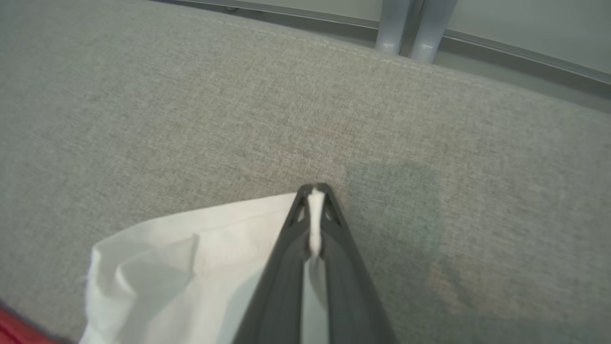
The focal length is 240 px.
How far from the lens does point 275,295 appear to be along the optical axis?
58 mm
